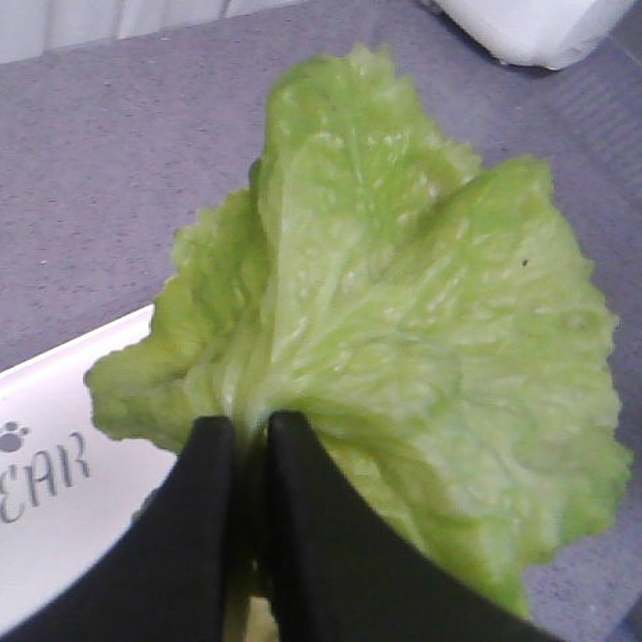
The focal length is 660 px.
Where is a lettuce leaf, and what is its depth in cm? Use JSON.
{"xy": [389, 288], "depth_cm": 13.3}
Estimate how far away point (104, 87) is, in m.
0.613
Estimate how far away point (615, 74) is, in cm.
87.3
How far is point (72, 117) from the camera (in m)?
0.582
